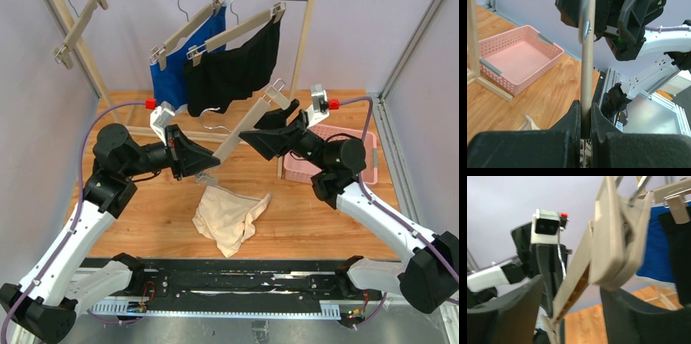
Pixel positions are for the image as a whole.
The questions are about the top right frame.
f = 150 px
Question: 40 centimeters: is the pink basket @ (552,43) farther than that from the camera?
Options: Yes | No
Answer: Yes

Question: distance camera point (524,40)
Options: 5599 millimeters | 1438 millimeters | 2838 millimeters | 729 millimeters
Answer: 729 millimeters

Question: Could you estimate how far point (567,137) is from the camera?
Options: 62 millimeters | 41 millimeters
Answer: 41 millimeters

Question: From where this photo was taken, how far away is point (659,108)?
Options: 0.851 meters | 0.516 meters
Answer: 0.851 meters

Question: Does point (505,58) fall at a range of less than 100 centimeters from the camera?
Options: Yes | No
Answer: Yes

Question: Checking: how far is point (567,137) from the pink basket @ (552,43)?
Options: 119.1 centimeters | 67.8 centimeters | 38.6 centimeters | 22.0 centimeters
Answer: 67.8 centimeters

